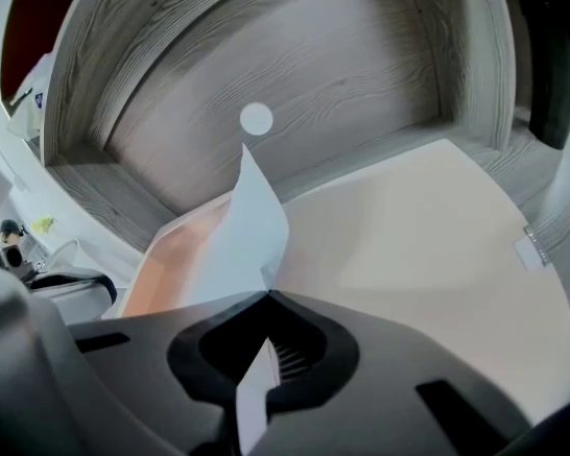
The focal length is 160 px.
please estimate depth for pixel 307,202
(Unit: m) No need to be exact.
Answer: 0.21 m
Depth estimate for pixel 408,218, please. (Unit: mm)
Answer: 134 mm
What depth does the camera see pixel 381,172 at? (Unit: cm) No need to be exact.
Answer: 17 cm
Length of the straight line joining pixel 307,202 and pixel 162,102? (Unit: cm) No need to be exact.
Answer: 28 cm
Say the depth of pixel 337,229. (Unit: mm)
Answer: 170 mm
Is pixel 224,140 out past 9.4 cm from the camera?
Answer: yes
